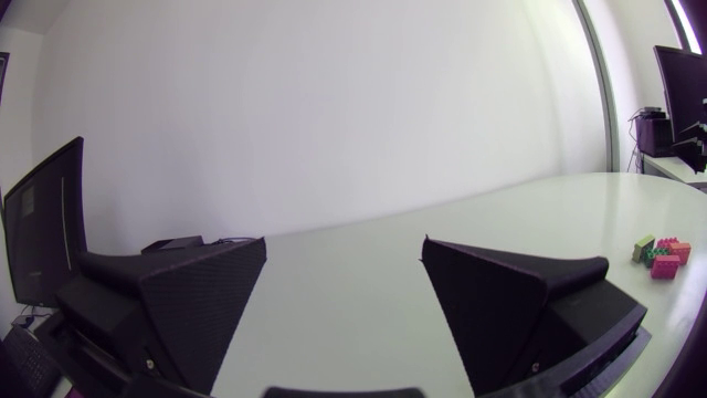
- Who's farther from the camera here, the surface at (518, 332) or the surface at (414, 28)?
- Looks like the surface at (414, 28).
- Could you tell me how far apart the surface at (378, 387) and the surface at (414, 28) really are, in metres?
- approx 0.914 meters
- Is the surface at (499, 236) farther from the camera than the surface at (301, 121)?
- No.
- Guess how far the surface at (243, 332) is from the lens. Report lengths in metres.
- It's 0.329 meters away.
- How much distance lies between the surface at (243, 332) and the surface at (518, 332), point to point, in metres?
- Around 0.407 meters.
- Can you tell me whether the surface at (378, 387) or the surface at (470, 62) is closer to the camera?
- Looks like the surface at (378, 387).
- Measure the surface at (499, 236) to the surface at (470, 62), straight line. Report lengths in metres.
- Approximately 0.600 meters.
